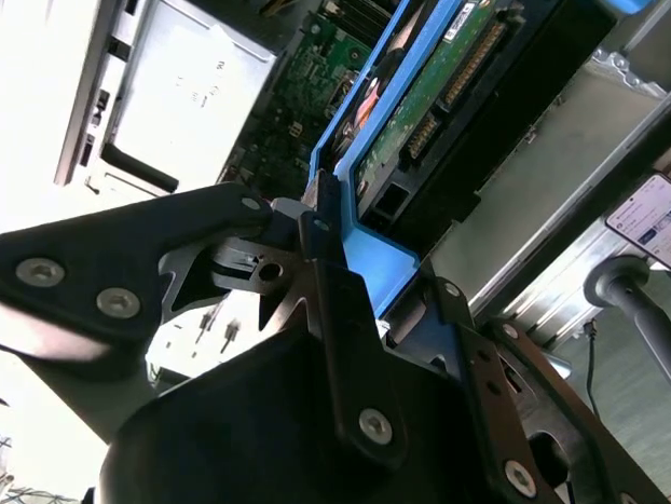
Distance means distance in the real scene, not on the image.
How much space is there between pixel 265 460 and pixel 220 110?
0.883 ft

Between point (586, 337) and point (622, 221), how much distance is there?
0.19 m

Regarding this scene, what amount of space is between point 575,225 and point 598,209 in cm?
1.8

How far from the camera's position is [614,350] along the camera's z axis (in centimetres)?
178.4

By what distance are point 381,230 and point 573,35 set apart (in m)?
0.07

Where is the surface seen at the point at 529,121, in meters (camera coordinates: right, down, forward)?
(0.051, -0.034, 0.112)

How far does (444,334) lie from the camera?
105 millimetres

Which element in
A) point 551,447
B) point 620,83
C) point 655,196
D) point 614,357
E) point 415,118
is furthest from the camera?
point 614,357

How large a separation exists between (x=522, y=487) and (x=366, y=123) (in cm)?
12.9

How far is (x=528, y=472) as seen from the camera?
0.233 feet

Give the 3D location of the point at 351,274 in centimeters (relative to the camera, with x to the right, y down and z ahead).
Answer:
(0.3, 0.5, 9.6)

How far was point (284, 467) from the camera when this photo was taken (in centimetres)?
5.9

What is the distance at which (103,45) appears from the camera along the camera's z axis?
254 mm

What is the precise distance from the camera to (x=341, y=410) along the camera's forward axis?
0.06 meters

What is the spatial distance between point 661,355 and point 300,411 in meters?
0.61

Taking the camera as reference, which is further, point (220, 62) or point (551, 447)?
point (220, 62)

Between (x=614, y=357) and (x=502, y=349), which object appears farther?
(x=614, y=357)

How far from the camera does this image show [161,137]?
11.69 inches

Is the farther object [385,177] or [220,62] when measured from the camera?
[220,62]

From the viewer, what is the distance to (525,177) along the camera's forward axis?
41.0 cm

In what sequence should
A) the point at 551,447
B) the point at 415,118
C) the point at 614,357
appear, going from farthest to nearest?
1. the point at 614,357
2. the point at 415,118
3. the point at 551,447

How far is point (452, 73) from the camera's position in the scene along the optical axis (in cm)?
11.3

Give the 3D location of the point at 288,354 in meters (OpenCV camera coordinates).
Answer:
(-0.008, 0.018, 0.077)
